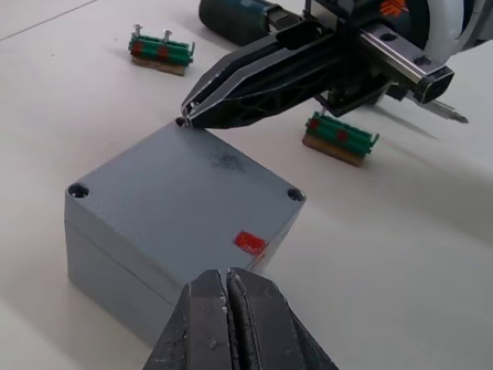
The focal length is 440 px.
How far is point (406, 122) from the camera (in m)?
0.355
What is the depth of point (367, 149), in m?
0.301
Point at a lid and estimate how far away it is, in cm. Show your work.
Position in the image: (186, 197)
Opposite edges: (115, 158), (255, 260)
Size in the image = sqrt((255 - 115)^2 + (260 - 158)^2) = 173 px
Physical size ≈ 7.1 cm
Distance = focal length * physical size / size in the image = 440 * 7.1 / 173 = 18.1 cm
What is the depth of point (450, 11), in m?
0.188
